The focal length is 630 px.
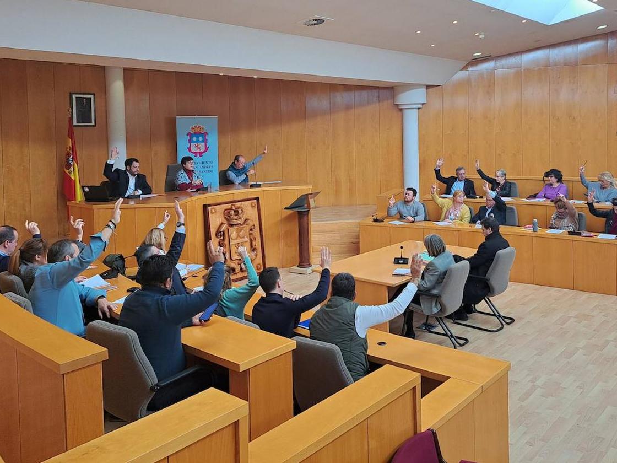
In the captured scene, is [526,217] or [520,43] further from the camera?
[520,43]

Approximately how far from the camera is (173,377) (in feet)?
10.8

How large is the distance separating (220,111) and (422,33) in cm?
426

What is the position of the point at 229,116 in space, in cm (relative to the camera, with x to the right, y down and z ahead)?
(-158, -233, 1266)

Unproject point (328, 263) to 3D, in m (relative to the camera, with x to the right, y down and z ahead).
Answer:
(0.14, 0.23, 4.54)

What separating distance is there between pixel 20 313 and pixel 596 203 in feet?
26.8

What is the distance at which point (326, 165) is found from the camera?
546 inches

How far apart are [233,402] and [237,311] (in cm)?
275

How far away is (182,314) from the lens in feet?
10.6

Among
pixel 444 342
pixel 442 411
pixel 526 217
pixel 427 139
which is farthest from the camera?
pixel 427 139

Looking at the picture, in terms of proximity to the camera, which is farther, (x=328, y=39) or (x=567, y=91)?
(x=567, y=91)

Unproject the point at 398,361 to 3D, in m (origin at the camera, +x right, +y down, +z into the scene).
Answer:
(0.55, 0.80, 3.85)

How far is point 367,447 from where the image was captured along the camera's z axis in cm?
248

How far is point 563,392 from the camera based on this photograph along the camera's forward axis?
5.02 m

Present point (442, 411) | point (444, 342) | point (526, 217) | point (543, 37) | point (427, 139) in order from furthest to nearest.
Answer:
point (427, 139), point (543, 37), point (526, 217), point (444, 342), point (442, 411)

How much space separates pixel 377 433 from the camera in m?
2.53

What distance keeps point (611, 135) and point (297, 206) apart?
7.11 m

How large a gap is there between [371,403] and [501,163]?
1194 centimetres

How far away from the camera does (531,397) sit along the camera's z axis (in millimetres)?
4949

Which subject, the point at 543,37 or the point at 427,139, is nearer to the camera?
the point at 543,37

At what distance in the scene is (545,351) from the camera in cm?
595

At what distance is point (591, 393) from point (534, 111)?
30.7 ft

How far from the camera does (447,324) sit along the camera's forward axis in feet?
22.7
